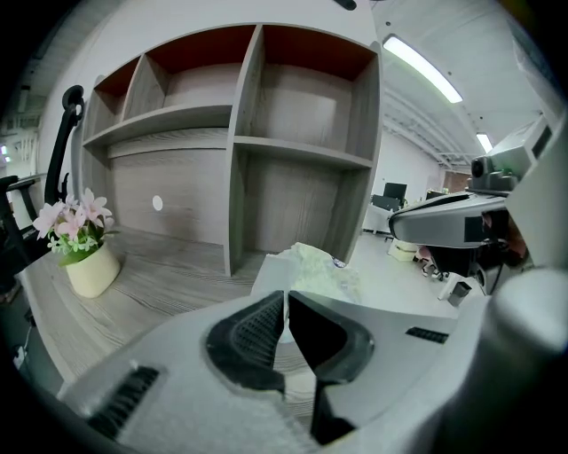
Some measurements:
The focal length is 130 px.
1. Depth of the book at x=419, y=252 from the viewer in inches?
not visible
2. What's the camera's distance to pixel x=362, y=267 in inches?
approx. 66.6 inches
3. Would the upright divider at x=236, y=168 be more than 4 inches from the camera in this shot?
yes
